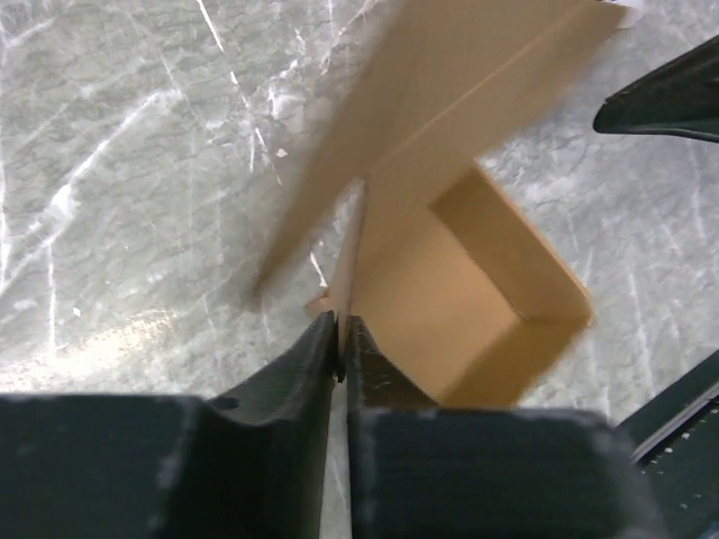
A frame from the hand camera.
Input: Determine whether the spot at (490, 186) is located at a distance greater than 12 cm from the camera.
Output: yes
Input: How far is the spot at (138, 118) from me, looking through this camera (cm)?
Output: I'd estimate 25.0 cm.
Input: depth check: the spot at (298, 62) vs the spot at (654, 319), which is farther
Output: My answer is the spot at (654, 319).
